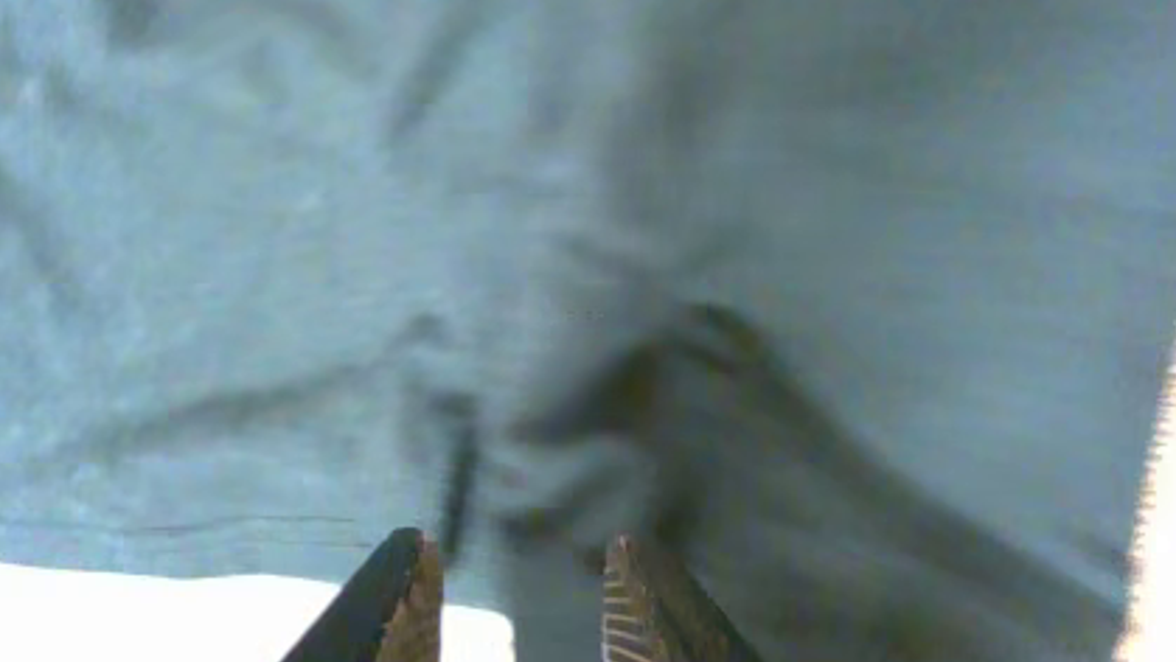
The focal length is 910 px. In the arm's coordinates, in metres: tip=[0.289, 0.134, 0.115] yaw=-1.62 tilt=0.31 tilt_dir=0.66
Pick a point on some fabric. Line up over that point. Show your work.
Fabric: at (470, 110)
Spot straight below the gripper: (625, 310)
Offset right in the picture: about -0.038 m
Offset up in the picture: about 0.043 m
Picture right, in the arm's axes = (cos(yaw), sin(yaw)) = (cos(-1.62), sin(-1.62)) = (-0.049, -0.999)
Picture up, in the arm's axes = (-sin(yaw), cos(yaw)) = (0.999, -0.049)
Move = offset right * picture right + offset up * picture up = -0.038 * (-0.049, -0.999) + 0.043 * (0.999, -0.049) = (0.045, 0.036) m
New position = tip + move = (0.289, 0.134) + (0.045, 0.036) = (0.334, 0.170) m
Distance to move = sqrt(0.045^2 + 0.036^2) = 0.058 m
Lined up already (within 0.02 m)? 0.058 >= 0.02, so no
